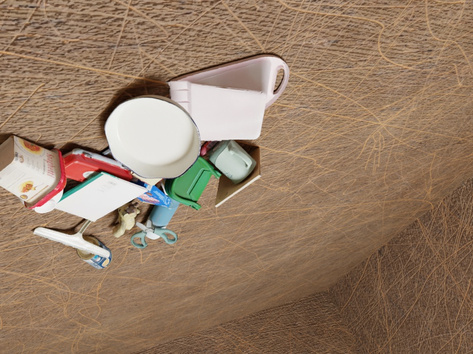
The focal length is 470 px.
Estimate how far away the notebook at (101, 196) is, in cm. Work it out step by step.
Edges: (55, 208), (147, 189)
Real size parallel to the image plane ≈ 23.2 cm
Size in pixels = √((147 − 55)² + (208 − 189)²) = 94 px
Distance from the camera = focal length × real size ÷ size in pixels = 470 × 23.2 ÷ 94 = 116.0 cm
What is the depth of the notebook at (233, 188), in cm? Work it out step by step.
Edges: (259, 148), (215, 206)
Real size parallel to the image plane ≈ 20.1 cm
Size in pixels = √((259 − 215)² + (206 − 148)²) = 73 px
Distance from the camera = focal length × real size ÷ size in pixels = 470 × 20.1 ÷ 73 = 129.4 cm
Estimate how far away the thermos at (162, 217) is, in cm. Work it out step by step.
Edges: (171, 199), (148, 238)
Real size parallel to the image plane ≈ 13.6 cm
Size in pixels = √((171 − 148)² + (238 − 199)²) = 45 px
Distance from the camera = focal length × real size ÷ size in pixels = 470 × 13.6 ÷ 45 = 142.0 cm
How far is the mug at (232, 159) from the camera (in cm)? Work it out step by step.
Edges: (216, 145), (247, 175)
Real size parallel to the image plane ≈ 11.4 cm
Size in pixels = √((247 − 216)² + (175 − 145)²) = 43 px
Distance from the camera = focal length × real size ÷ size in pixels = 470 × 11.4 ÷ 43 = 124.6 cm
